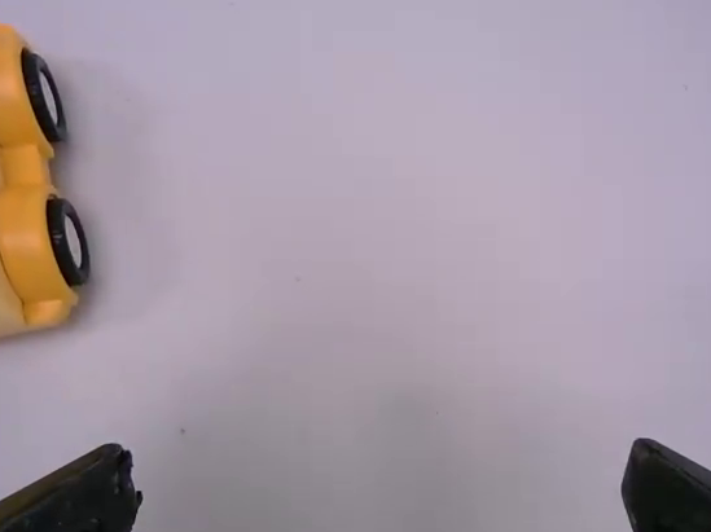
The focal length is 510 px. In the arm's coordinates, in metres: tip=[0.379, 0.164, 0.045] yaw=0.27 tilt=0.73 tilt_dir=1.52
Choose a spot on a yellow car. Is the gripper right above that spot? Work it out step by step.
Yellow car: pixel (25, 253)
Spot straight below the gripper: (315, 442)
Error right in the picture ≈ -0.081 m
Error up in the picture ≈ 0.052 m
Picture right, in the arm's axes = (cos(yaw), sin(yaw)) = (cos(0.27), sin(0.27)) = (0.964, 0.267)
Picture up, in the arm's axes = (-sin(yaw), cos(yaw)) = (-0.267, 0.964)
Move = error right × picture right + error up × picture up = -0.081 × (0.964, 0.267) + 0.052 × (-0.267, 0.964) = (-0.092, 0.029) m
Target = tip + move = (0.379, 0.164) + (-0.092, 0.029) = (0.287, 0.193) m
Length of the move = √((-0.092)² + 0.029²) = 0.096 m
Lined up (within 0.02 m)? 0.096 ≥ 0.02, so no
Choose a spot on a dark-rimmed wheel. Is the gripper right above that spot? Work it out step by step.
Dark-rimmed wheel: pixel (42, 88)
Spot straight below the gripper: (315, 442)
Error right in the picture ≈ -0.086 m
Error up in the picture ≈ 0.102 m
Picture right, in the arm's axes = (cos(yaw), sin(yaw)) = (cos(0.27), sin(0.27)) = (0.964, 0.267)
Picture up, in the arm's axes = (-sin(yaw), cos(yaw)) = (-0.267, 0.964)
Move = error right × picture right + error up × picture up = -0.086 × (0.964, 0.267) + 0.102 × (-0.267, 0.964) = (-0.110, 0.075) m
Target = tip + move = (0.379, 0.164) + (-0.110, 0.075) = (0.269, 0.239) m
Length of the move = √((-0.110)² + 0.075²) = 0.133 m
Lined up (within 0.02 m)? 0.133 ≥ 0.02, so no
